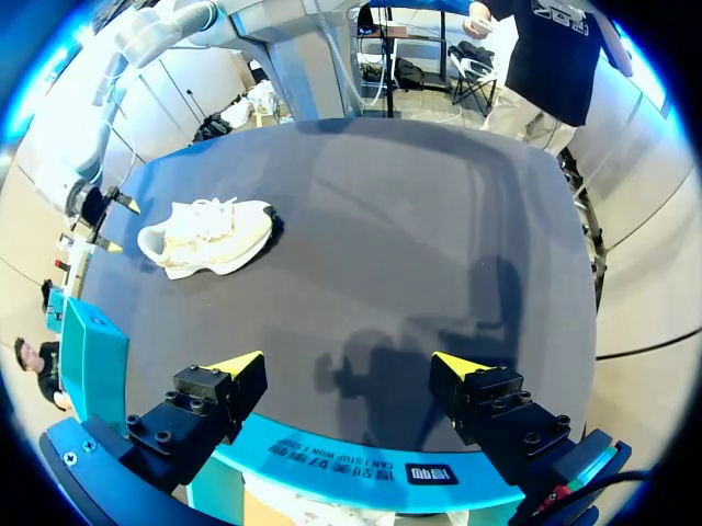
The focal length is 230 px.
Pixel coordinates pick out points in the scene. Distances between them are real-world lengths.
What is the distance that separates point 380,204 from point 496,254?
0.211 m

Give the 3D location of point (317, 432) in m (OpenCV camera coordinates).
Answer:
(-0.044, 0.229, 0.263)

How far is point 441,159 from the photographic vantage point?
0.398 m

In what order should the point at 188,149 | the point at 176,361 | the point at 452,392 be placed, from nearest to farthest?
the point at 452,392
the point at 176,361
the point at 188,149

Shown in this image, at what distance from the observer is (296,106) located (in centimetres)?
73.7

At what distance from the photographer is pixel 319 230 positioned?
37.6cm

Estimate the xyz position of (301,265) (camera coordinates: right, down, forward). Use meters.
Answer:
(-0.075, -0.004, 0.358)

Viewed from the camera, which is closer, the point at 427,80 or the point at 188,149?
the point at 188,149

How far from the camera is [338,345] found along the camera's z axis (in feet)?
1.003

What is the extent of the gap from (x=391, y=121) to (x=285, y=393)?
0.586 metres

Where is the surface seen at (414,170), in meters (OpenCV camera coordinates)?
(0.122, -0.184, 0.396)

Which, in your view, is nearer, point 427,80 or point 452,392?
point 452,392

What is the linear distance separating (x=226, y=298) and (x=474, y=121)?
2158 millimetres

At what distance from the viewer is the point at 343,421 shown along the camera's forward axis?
0.265 meters

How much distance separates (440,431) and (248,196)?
534mm

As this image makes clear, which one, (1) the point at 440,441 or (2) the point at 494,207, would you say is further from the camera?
(2) the point at 494,207

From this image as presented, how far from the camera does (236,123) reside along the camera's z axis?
74.81 inches

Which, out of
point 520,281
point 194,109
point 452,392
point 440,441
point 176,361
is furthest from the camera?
point 194,109

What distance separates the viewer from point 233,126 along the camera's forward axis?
6.275 ft

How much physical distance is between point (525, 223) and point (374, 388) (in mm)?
379

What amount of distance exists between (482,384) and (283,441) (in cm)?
26.8

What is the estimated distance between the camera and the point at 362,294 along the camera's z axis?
1.074 ft

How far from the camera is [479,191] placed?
1.186 feet
